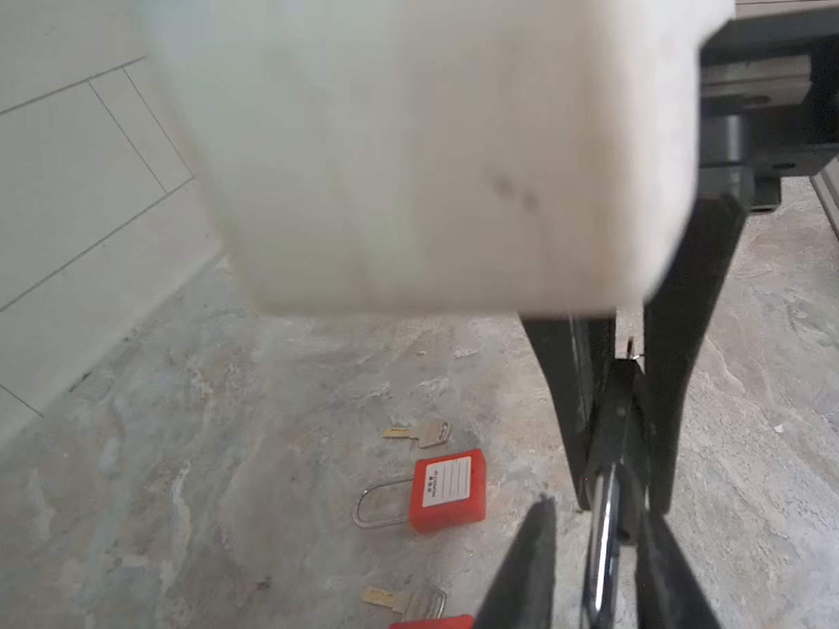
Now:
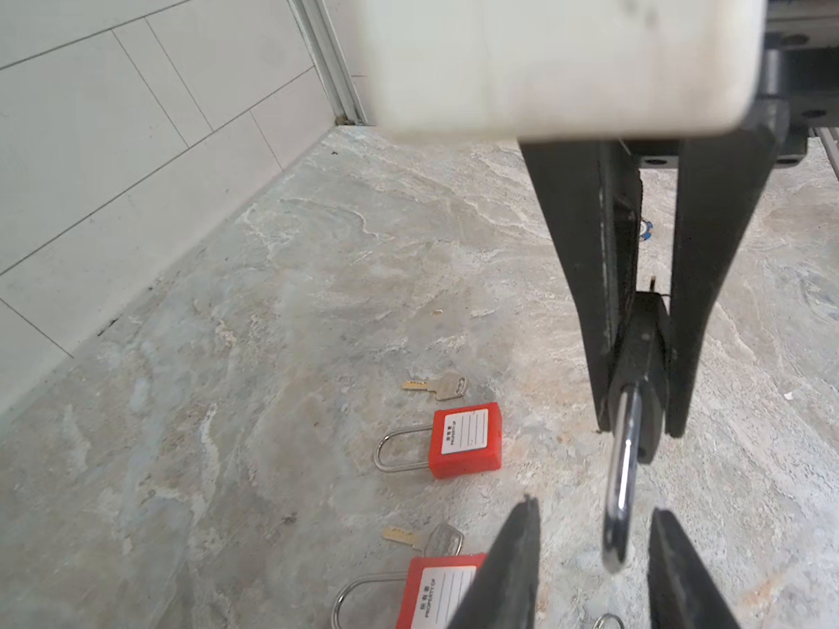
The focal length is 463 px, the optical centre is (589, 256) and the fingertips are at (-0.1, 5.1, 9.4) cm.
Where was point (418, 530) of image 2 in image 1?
[398, 590]
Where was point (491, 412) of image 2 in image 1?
[475, 459]
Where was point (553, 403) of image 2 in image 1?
[540, 445]
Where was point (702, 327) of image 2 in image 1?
[681, 396]
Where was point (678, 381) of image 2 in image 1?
[658, 456]
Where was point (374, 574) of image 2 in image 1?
out of view
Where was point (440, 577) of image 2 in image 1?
out of view
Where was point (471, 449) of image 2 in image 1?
[454, 500]
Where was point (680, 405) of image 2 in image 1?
[662, 480]
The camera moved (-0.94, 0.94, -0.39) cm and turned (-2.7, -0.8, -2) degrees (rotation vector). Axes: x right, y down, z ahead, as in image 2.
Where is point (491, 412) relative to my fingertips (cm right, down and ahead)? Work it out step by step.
In image 1: (475, 459)
Lens distortion: small, but non-square pixels can throw off triangulation
Depth ≈ 33.0 cm
Right of the camera ≈ -6.9 cm
Down from the camera ≈ 10.3 cm
From the fingertips = (right, down, depth) - fingertips = (-6.9, 10.3, 33.0) - (-0.1, 5.1, 9.4) = (-6.8, 5.2, 23.6) cm
Between the fingers? no
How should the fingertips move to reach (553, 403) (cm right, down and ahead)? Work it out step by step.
In image 1: (540, 445)
Lens distortion: small, but non-square pixels can throw off triangulation
Depth ≈ 35.5 cm
Right of the camera ≈ -2.7 cm
Down from the camera ≈ 10.5 cm
From the fingertips = (right, down, depth) - fingertips = (-2.7, 10.5, 35.5) - (-0.1, 5.1, 9.4) = (-2.6, 5.4, 26.1) cm
Between the fingers? no
